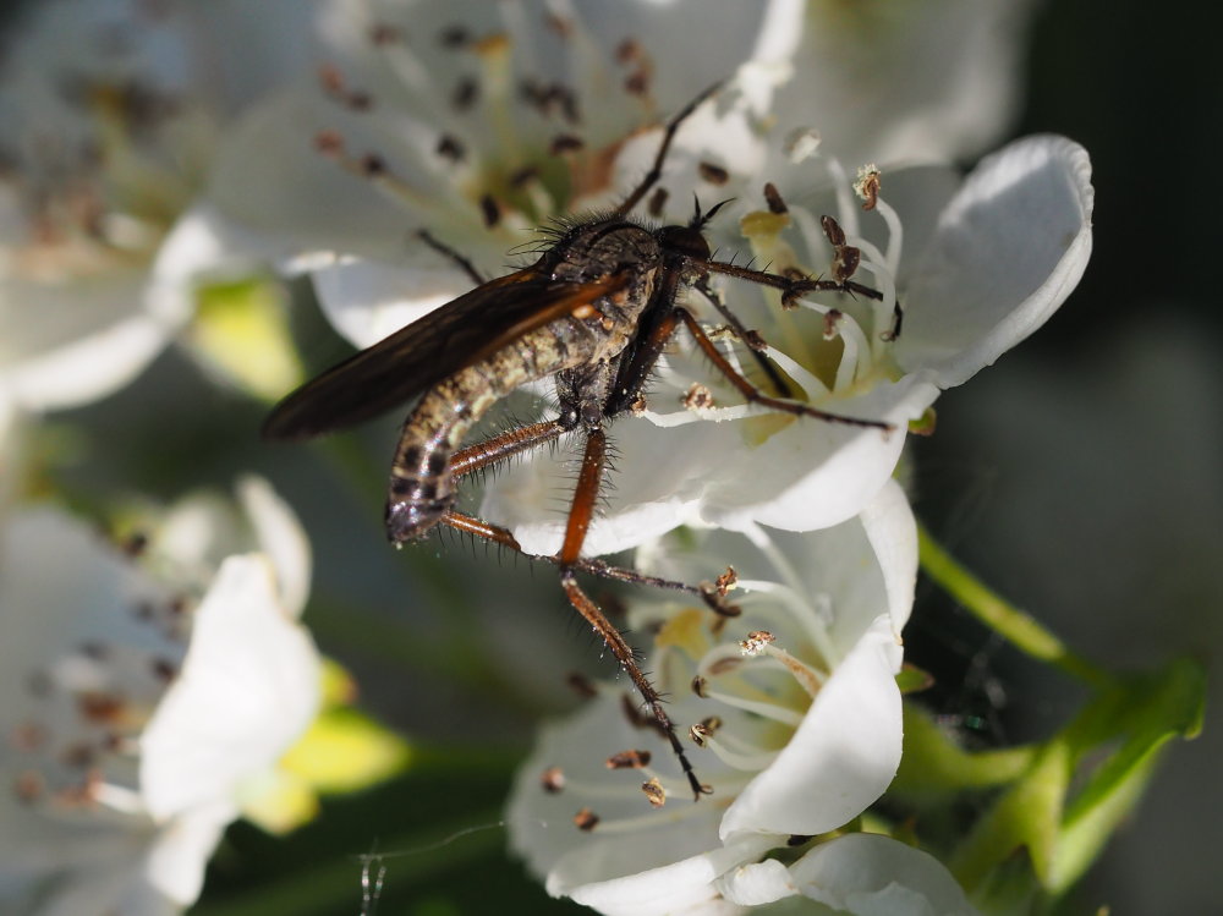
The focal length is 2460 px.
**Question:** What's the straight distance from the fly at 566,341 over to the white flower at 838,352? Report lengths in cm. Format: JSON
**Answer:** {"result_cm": 0.6}

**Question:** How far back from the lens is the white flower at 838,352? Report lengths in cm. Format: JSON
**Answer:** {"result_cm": 5.5}

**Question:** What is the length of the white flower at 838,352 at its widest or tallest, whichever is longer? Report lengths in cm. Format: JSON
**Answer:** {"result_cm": 1.4}

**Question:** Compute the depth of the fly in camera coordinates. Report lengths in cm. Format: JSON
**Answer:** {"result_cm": 5.6}

